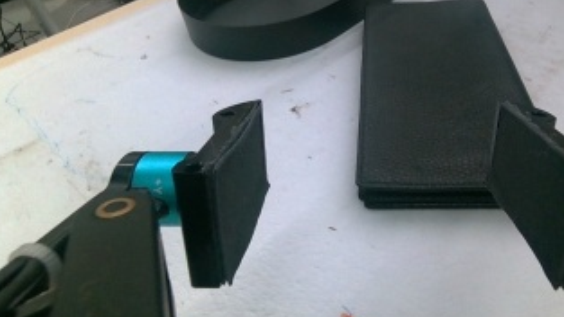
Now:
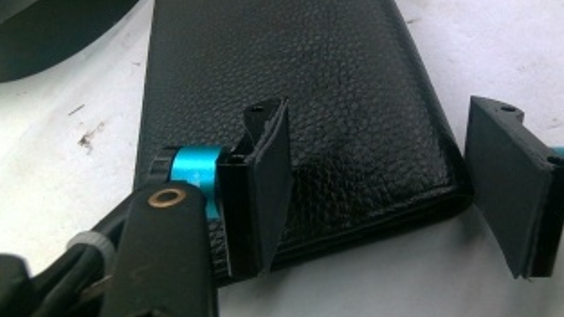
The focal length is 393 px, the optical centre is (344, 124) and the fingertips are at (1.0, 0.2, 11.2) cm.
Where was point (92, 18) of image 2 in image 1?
[296, 42]
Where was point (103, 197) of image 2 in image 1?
[311, 144]
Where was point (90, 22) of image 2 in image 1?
[294, 43]
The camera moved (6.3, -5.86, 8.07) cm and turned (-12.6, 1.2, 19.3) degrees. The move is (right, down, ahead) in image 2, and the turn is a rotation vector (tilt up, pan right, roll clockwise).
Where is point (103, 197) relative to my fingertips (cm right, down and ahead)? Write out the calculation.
Same point in image 1: (311, 144)
Lens distortion: small
Without the rotation = (311, 144) rotated by (12.6, -1.2, -19.3) degrees = (296, 70)
Shift in x = 296 - 103 = 193 px
Pixels from centre = 296 - 344 = -48 px
Depth = (focal length * move right - pixels from centre * move ahead) / shift = (393 * 6.3 - (-48) * 8.07) / 193 = (2475.9 - (-387.36)) / 193 = 2863.26 / 193 = 14.8 cm
Right of the camera = (x - centre x) * depth / focal length = (103 - 344) * 14.8 / 393 = -9.1 cm
Down from the camera = (y - centre y) * depth / focal length = (197 - 124) * 14.8 / 393 = 2.7 cm
From the fingertips = (right, down, depth) - fingertips = (-9.1, 2.7, 14.8) - (1.0, 0.2, 11.2) = (-10.1, 2.5, 3.6) cm
Would the fingertips close on that exact spot? no
